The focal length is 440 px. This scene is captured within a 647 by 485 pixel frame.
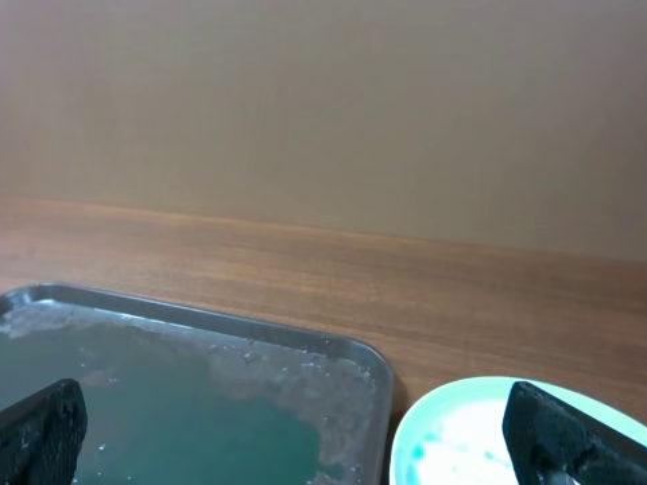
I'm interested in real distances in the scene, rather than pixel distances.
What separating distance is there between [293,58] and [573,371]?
0.45 m

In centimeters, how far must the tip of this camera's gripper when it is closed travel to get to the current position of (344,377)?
27.8

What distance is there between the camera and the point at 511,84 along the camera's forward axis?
50.4 cm

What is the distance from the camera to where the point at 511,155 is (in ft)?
1.77

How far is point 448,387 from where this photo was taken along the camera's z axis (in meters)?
0.32

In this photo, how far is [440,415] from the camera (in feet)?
1.02

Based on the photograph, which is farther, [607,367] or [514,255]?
[514,255]

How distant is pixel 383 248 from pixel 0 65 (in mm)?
641

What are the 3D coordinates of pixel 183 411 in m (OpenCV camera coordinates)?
(-0.105, 0.127, 0.321)

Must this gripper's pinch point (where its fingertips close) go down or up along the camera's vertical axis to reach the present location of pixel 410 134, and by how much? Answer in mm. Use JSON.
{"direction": "up", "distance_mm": 170}

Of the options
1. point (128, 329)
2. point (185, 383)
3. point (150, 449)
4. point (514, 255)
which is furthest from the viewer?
point (514, 255)

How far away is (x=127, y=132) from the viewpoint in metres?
0.64

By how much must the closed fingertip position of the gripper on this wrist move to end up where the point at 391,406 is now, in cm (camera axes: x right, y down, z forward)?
(5.5, 8.4, 22.5)

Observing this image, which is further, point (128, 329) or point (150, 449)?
point (128, 329)

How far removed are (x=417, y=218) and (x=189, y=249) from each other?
308mm

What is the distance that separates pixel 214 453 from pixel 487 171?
44.4cm

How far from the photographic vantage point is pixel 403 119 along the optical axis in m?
0.55

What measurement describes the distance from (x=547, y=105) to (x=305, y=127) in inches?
11.24

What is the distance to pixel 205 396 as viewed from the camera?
336mm

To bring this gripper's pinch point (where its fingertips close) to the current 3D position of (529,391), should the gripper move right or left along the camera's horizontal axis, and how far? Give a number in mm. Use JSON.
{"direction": "right", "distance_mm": 47}

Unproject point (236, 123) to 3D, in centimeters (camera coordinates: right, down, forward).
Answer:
(-12.0, -16.4, 59.4)

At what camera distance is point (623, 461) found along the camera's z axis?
65 millimetres

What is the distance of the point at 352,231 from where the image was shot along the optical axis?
24.72 inches

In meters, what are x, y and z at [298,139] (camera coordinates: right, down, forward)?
(-0.034, -0.138, 0.585)

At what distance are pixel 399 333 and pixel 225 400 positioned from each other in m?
0.18

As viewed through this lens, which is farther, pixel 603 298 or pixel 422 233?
pixel 422 233

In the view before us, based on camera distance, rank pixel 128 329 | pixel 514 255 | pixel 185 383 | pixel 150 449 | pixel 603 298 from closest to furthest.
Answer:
pixel 150 449, pixel 185 383, pixel 128 329, pixel 603 298, pixel 514 255
